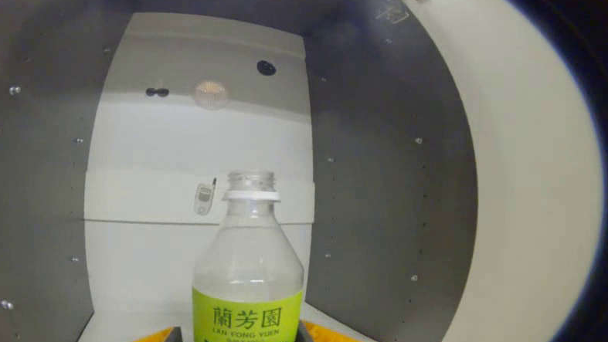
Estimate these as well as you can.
[request] Which object, the spot at pixel (36,97) or the spot at pixel (318,113), has more distance to the camera?
a) the spot at pixel (318,113)
b) the spot at pixel (36,97)
[reply] a)
[request] Do you think the spot at pixel (258,78) or the spot at pixel (45,235) is closer to the camera?
a) the spot at pixel (45,235)
b) the spot at pixel (258,78)
[reply] a)
[request] From the camera's point of view, is the spot at pixel (263,55) more than 200 millimeters away?
a) No
b) Yes
[reply] b)
